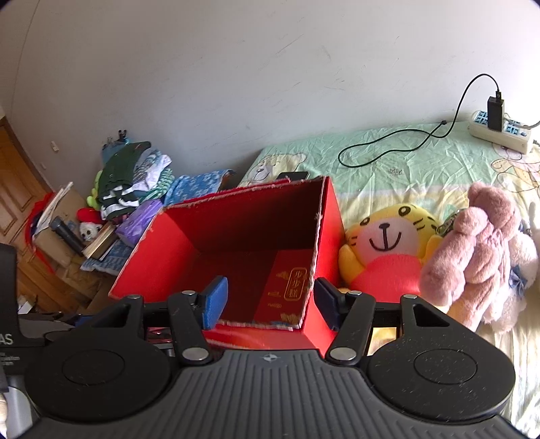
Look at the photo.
camera-to-point 259,330 distance (inches): 7.4
camera-to-point 401,130 distance (inches): 21.3
camera-to-point 263,127 distance (inches): 28.0
camera-to-point 247,394 distance (inches): 1.7
camera-to-point 211,119 distance (inches): 29.2
camera-to-point 390,194 distance (inches): 16.2
